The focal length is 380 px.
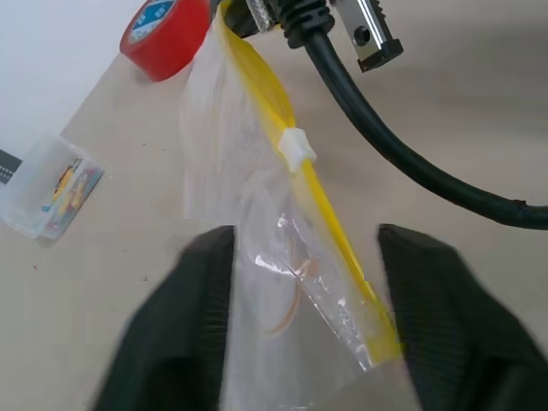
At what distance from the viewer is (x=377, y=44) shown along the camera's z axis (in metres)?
0.122

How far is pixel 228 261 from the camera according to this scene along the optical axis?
3.61 inches

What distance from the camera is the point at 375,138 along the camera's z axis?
10.3 cm

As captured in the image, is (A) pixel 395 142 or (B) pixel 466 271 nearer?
(B) pixel 466 271

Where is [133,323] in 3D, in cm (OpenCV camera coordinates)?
(-2.6, 2.2, 7.0)

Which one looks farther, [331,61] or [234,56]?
[234,56]

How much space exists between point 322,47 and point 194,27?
1.169ft

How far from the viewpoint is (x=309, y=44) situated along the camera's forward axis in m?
0.109

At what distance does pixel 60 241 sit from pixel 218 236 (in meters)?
0.378

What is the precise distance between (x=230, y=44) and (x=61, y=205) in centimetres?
33.2

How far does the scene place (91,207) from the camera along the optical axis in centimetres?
39.9

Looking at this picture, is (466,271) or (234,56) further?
(234,56)

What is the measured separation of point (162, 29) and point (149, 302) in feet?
1.317

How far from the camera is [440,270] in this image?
2.96 inches

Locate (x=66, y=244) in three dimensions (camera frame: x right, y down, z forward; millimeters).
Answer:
(-218, 41, 394)

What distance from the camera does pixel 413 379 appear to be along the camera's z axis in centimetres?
8.1

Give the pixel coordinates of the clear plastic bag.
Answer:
(271, 262)

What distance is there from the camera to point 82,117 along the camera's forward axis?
21.90 inches
